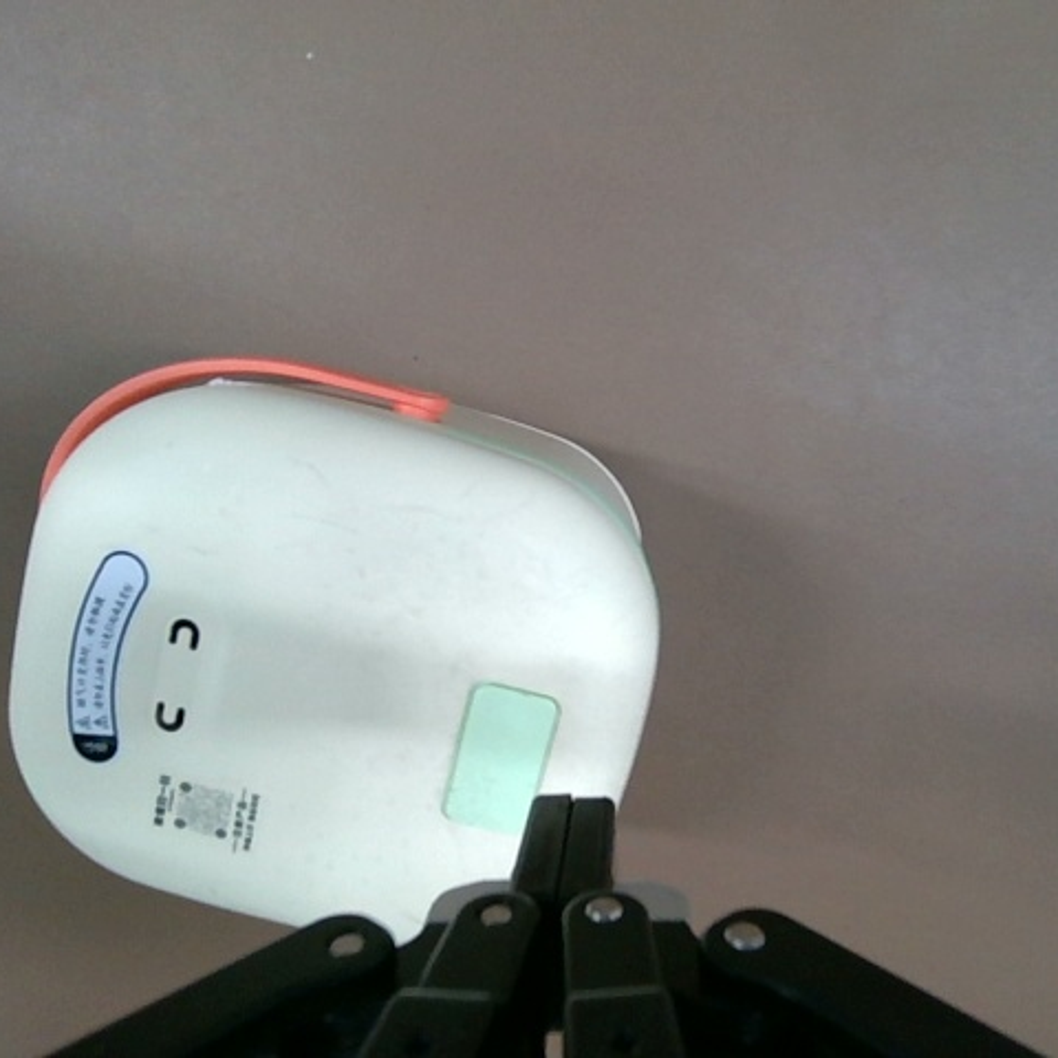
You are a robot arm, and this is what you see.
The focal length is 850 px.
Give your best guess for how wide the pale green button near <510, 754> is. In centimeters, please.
about 2.7 cm

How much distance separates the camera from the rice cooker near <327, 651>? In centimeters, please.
about 23.4 cm

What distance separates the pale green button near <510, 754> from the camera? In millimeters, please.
about 241 mm

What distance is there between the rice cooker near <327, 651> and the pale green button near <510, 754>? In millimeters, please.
about 59 mm

